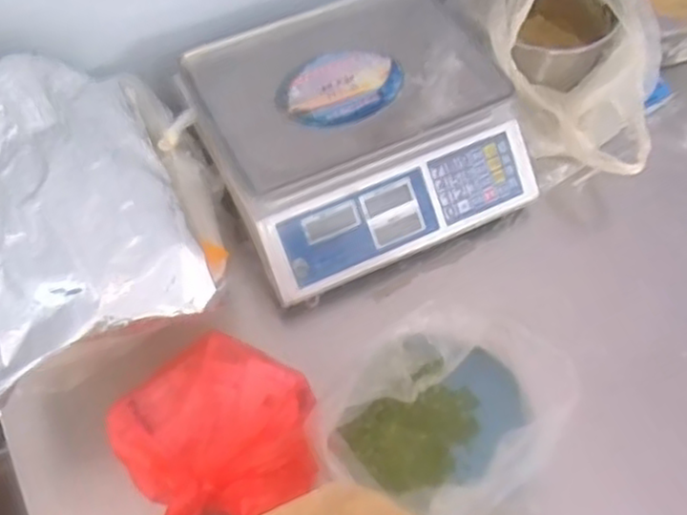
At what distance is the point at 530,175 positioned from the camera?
877 mm

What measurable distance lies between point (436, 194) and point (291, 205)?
0.170 meters

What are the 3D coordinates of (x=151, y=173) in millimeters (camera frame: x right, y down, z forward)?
(-184, -81, 701)

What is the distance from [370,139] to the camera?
0.810 m

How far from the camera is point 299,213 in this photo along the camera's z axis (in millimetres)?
781

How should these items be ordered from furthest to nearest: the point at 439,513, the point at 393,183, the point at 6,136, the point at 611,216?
the point at 611,216, the point at 393,183, the point at 6,136, the point at 439,513

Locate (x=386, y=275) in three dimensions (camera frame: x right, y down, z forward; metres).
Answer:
(0.049, 0.020, 0.839)

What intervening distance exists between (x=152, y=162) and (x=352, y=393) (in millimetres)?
296

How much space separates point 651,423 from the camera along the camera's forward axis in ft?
2.463

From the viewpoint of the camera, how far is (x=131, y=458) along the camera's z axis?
0.701 meters

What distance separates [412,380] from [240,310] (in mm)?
212

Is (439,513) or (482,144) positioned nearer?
(439,513)

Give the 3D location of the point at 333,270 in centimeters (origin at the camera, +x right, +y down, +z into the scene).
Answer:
(-1.1, 1.4, 79.4)

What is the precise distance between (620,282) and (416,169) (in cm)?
27.1

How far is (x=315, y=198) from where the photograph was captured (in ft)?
2.582

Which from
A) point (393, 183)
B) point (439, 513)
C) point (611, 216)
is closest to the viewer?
point (439, 513)

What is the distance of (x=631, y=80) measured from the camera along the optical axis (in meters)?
0.893

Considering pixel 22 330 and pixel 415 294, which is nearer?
pixel 22 330

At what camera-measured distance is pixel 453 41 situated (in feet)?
2.898

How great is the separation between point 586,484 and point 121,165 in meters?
0.528

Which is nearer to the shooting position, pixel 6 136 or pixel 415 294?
pixel 6 136

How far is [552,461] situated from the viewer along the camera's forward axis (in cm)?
68.2

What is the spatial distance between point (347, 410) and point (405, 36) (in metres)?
0.462
